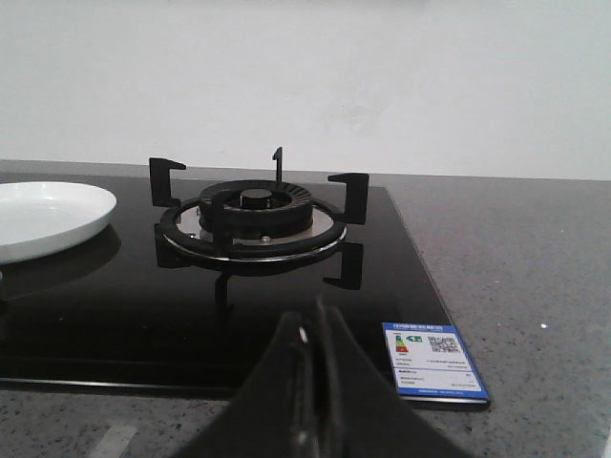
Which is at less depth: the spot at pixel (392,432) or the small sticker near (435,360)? The spot at pixel (392,432)
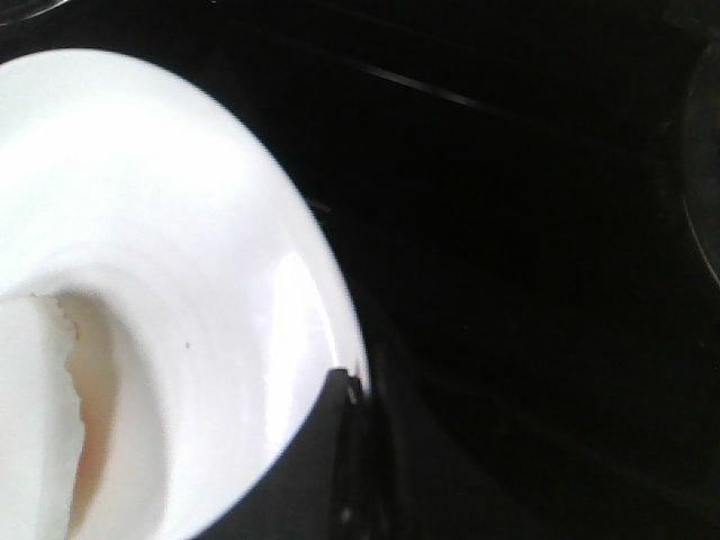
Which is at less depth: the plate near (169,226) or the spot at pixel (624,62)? The plate near (169,226)
